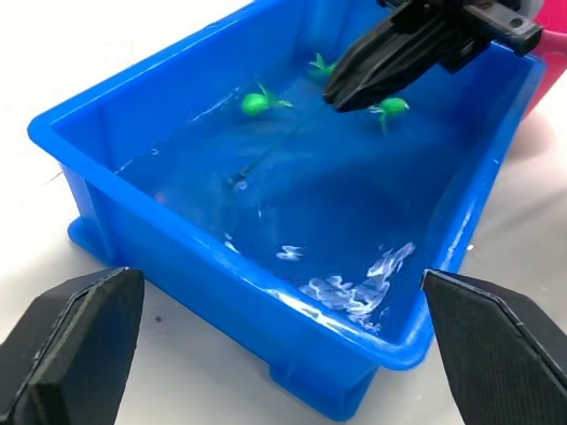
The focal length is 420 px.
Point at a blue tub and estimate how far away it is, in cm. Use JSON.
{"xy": [300, 254], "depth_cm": 24.7}
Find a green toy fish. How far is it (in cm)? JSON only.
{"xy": [254, 103], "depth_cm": 31.0}
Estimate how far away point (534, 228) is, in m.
0.322
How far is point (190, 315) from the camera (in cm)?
22.7
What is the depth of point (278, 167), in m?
0.286
